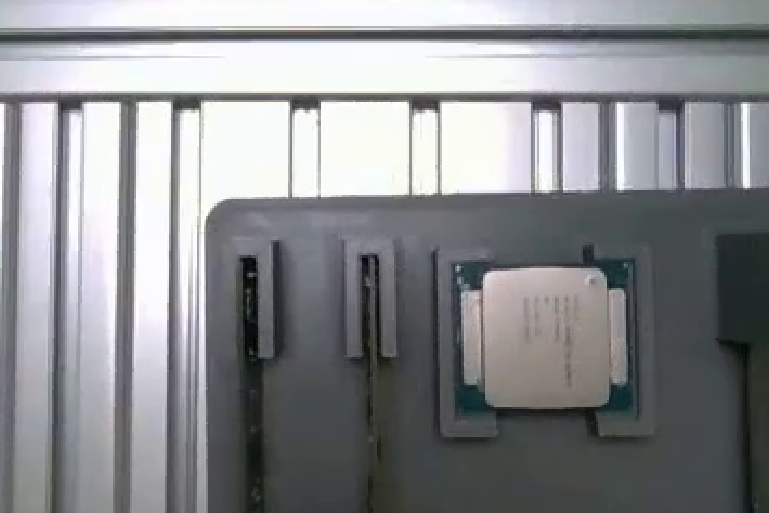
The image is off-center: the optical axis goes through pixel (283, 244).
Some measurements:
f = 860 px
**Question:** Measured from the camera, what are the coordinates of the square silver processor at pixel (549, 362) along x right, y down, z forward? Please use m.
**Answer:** (0.079, 0.036, 0.255)

